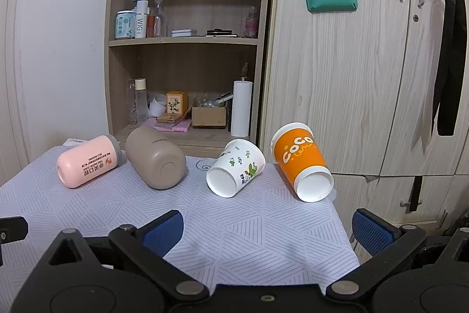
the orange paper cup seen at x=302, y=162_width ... 68 millimetres.
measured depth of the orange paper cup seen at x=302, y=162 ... 390 millimetres.
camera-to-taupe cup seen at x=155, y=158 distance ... 346 millimetres.
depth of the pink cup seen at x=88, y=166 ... 344 millimetres.
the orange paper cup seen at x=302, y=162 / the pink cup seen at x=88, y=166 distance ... 334 millimetres.
